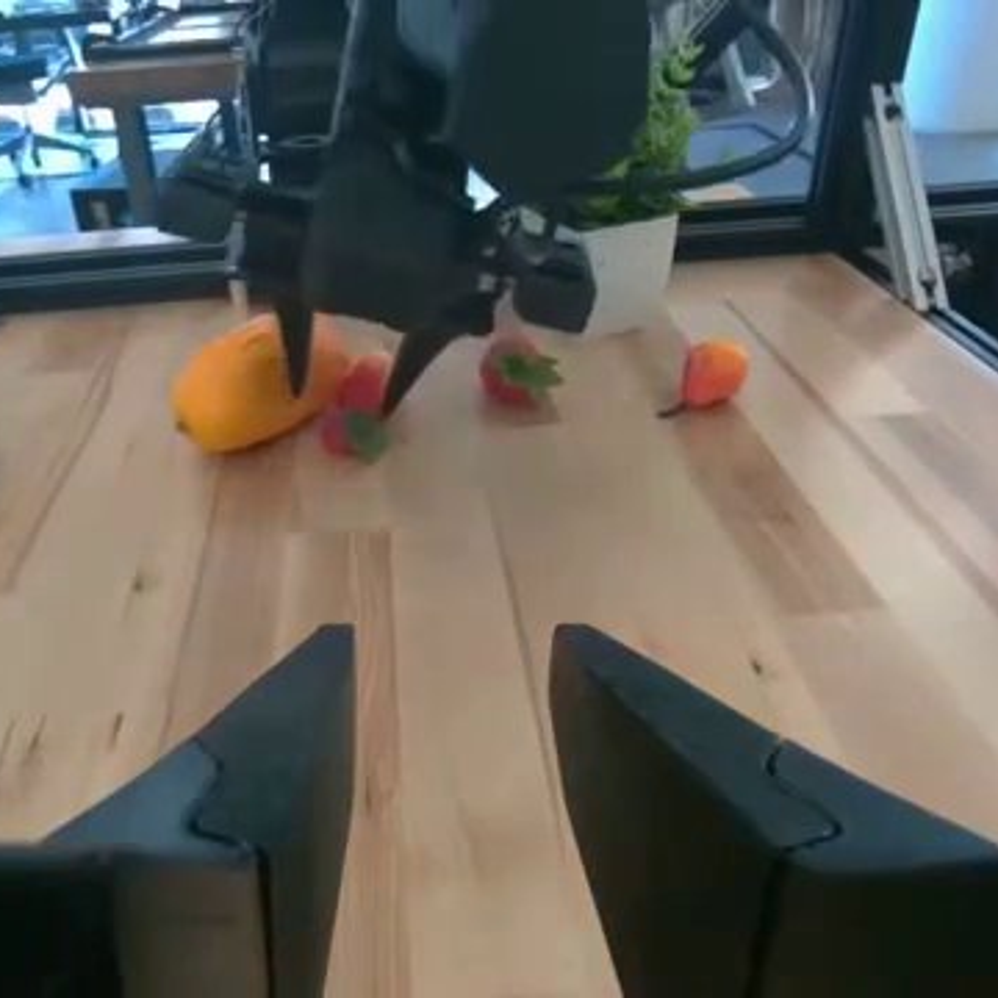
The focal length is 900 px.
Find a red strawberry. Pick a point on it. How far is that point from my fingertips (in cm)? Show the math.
Where the fingertips would meet: at (468, 664), depth ≈ 11.0 cm
Red strawberry: at (353, 431), depth ≈ 42.6 cm
Forward = object depth − fingertip depth = 42.6 − 11.0 = 31.6 cm
Right of the fingertips ≈ -2.5 cm
Down from the fingertips ≈ -5.5 cm
Total distance = √(forward² + right² + down²) = √(31.6² + (-2.5)² + (-5.5)²) = 32.2 cm
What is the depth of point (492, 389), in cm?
46.3
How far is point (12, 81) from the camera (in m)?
3.47
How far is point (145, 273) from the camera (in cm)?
62.6
